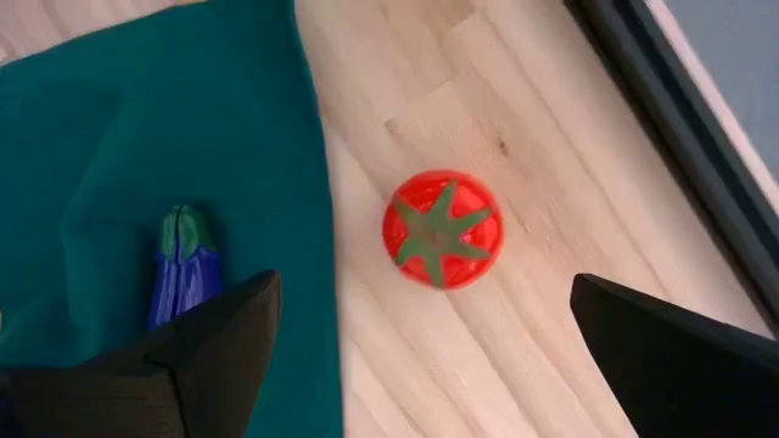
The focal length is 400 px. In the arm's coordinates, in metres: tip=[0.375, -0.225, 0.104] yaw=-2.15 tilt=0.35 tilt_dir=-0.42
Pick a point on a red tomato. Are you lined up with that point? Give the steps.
Red tomato: at (443, 229)
Spot straight below the gripper: (419, 265)
Offset right in the picture ≈ 0.010 m
Offset up in the picture ≈ 0.016 m
Picture right, in the arm's axes = (cos(yaw), sin(yaw)) = (cos(-2.15), sin(-2.15)) = (-0.547, -0.837)
Picture up, in the arm's axes = (-sin(yaw), cos(yaw)) = (0.837, -0.547)
Move = offset right · picture right + offset up · picture up = 0.010 · (-0.547, -0.837) + 0.016 · (0.837, -0.547) = (0.008, -0.017) m
Goal = tip + move = (0.375, -0.225) + (0.008, -0.017) = (0.383, -0.242) m
Length of the move = √(0.008² + (-0.017)²) = 0.019 m
Lined up (within 0.02 m)? 0.019 < 0.02, so yes
